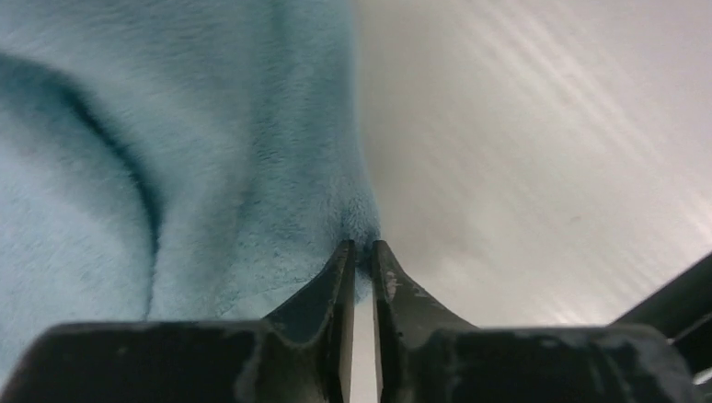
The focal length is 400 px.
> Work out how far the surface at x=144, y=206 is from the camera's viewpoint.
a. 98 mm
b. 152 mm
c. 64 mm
b.
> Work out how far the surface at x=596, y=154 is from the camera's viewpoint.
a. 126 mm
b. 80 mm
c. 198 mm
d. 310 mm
a.
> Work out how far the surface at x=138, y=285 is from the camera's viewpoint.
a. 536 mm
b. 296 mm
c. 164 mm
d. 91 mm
c.
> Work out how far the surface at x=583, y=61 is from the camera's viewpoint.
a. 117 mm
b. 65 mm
a.
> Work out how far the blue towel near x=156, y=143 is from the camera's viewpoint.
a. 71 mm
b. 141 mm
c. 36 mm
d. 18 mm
b.
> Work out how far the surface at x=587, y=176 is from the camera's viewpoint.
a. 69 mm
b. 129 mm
b.
